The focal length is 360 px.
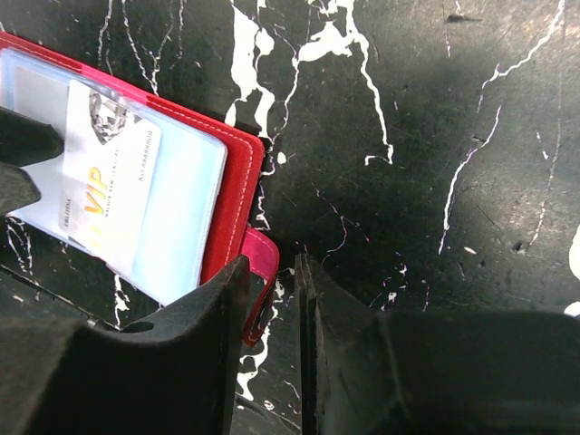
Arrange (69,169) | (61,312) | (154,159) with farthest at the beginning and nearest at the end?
(61,312) > (69,169) > (154,159)

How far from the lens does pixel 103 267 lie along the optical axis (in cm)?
21.5

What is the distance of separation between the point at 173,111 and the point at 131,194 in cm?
4.5

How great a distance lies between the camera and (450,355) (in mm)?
32

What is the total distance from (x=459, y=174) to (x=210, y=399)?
4.08 inches

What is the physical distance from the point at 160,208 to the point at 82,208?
53 mm

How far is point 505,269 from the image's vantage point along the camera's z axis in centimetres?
12.7

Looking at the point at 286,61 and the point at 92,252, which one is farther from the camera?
the point at 92,252

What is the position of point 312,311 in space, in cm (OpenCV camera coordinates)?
(0.5, 2.2, 8.7)

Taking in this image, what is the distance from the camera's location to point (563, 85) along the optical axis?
10.3 centimetres

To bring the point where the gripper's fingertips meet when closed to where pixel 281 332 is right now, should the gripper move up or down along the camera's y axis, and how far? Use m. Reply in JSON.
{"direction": "down", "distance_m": 0.039}

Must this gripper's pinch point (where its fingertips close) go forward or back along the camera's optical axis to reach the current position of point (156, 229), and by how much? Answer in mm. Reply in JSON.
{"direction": "forward", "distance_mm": 20}

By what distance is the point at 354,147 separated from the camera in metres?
0.132

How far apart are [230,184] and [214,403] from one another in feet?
0.318

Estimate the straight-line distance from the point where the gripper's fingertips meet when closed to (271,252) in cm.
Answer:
1.1

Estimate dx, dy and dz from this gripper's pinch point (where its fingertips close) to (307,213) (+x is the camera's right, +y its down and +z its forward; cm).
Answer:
(1.5, -2.0, 0.0)

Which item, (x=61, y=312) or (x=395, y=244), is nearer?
(x=395, y=244)

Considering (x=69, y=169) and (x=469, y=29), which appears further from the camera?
(x=69, y=169)

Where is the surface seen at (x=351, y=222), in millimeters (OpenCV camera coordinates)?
(24, 1, 143)

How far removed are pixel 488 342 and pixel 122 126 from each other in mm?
165

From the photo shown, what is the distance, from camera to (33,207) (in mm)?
201

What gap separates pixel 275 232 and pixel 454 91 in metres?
0.088

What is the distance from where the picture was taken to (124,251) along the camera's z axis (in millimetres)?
183

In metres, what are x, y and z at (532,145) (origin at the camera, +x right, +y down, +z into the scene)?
(0.076, -0.024, 0.111)

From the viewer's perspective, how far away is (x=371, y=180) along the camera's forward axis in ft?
0.441

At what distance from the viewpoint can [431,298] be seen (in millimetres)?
142

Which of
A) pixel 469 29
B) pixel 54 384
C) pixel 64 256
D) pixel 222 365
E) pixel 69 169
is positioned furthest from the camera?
pixel 64 256
